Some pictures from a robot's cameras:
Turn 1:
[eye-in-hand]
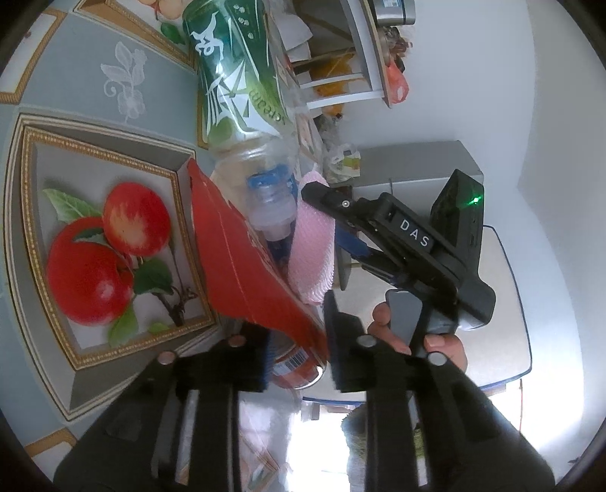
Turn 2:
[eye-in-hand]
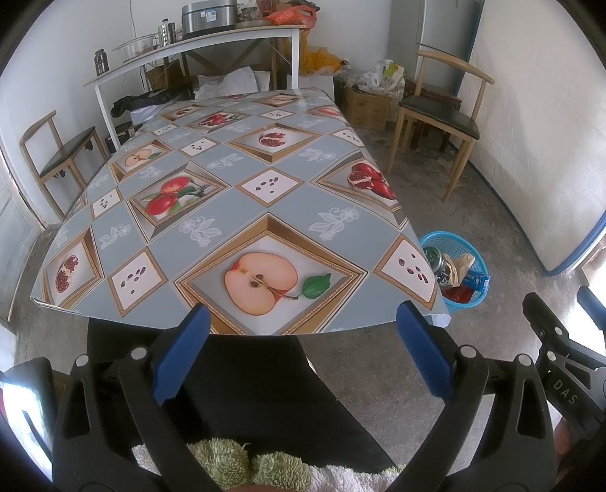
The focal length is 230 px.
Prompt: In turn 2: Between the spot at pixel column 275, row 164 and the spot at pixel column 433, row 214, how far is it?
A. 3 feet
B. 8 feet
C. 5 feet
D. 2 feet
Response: A

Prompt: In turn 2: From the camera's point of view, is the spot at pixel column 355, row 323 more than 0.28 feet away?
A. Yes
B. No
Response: A

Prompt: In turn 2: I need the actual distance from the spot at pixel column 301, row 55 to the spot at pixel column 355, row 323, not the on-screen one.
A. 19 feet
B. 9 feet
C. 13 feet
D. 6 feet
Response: D

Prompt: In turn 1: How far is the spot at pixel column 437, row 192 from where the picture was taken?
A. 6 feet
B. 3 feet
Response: A

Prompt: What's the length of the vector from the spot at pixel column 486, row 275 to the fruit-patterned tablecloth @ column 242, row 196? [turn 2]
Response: 2 feet

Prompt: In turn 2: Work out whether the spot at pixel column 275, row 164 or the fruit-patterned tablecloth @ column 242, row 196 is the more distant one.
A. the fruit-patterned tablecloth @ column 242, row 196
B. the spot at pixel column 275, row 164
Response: B

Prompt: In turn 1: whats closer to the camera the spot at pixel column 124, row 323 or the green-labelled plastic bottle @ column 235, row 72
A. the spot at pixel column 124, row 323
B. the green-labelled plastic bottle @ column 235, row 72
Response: A

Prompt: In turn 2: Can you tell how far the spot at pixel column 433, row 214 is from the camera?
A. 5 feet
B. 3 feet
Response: B

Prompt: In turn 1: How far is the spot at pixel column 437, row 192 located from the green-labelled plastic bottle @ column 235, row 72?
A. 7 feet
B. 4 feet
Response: A

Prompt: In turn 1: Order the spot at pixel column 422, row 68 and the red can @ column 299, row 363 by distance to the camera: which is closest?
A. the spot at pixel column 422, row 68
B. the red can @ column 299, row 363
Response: B

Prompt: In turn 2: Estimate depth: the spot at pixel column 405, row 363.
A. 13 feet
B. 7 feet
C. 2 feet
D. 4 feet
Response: C

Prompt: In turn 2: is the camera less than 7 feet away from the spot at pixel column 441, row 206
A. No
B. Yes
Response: B

